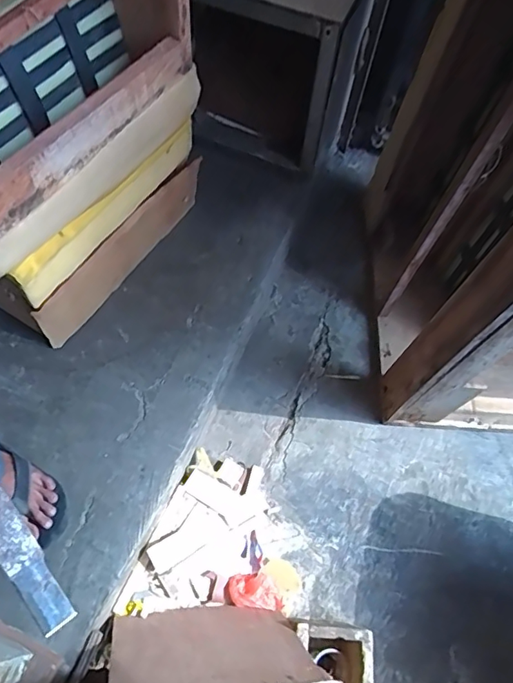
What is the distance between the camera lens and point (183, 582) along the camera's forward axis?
3.115ft

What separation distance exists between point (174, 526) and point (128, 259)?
0.595 m

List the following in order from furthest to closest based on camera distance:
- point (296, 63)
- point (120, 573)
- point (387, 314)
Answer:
point (387, 314) > point (296, 63) > point (120, 573)

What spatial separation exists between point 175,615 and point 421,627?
52.4 cm

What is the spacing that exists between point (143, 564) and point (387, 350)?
0.779 m

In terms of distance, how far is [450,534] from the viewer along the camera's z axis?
1.113 meters

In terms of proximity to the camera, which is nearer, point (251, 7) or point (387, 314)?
point (251, 7)

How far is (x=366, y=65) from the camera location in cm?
123.8

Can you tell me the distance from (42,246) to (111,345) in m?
0.293

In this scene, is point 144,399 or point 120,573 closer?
point 120,573

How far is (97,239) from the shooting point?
39.31 inches

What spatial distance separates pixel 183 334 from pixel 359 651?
722 mm

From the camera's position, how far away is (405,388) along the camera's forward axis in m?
1.132

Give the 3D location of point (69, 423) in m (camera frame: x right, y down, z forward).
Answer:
(-0.385, 0.171, 1.007)

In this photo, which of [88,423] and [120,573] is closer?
[120,573]

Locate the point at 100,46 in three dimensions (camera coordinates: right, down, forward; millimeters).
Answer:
(-270, -501, 911)

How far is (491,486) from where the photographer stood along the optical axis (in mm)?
1180

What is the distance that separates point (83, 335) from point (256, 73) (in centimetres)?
72.5

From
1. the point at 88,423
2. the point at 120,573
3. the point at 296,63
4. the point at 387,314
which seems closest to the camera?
the point at 120,573

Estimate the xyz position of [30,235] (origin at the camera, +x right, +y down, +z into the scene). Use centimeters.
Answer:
(-36.6, -16.8, 82.3)

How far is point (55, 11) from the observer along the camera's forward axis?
80.5 centimetres

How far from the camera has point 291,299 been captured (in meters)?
1.356

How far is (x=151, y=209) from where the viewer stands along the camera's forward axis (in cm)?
111.0
